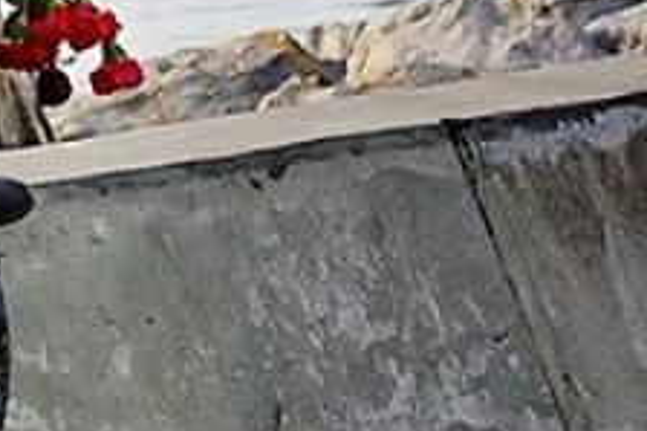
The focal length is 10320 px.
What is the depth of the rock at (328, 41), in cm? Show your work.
Edges: (298, 33), (365, 30)
Actual span ≈ 15.3 cm
Span in pixels = sqrt((365 - 298)^2 + (33 - 30)^2) = 67 px
Depth = focal length * actual span / span in pixels = 10320 * 15.3 / 67 = 2356.7 cm
